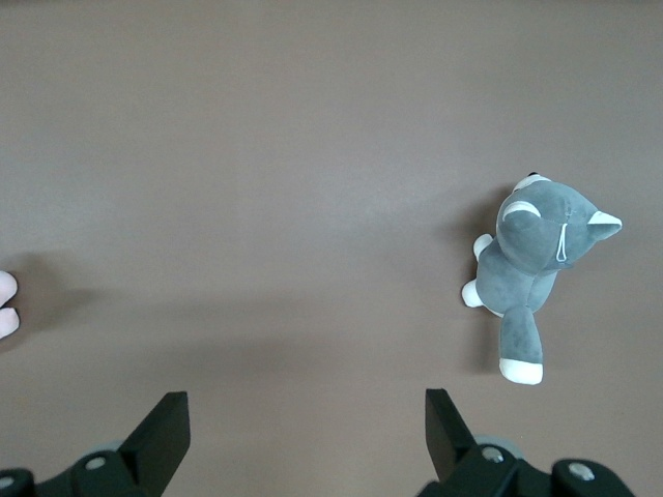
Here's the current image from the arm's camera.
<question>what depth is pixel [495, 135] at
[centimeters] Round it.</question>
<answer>Its depth is about 61 cm.</answer>
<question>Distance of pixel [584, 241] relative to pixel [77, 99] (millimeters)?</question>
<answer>Around 721 mm.</answer>
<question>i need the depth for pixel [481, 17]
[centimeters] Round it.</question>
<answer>Pixel [481, 17] sits about 60 cm away.</answer>
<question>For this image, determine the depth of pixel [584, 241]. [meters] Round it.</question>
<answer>Maybe 0.47 m.</answer>
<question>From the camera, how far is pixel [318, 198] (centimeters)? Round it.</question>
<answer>It's 60 cm away.</answer>
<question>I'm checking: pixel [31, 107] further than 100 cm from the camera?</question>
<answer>No.</answer>
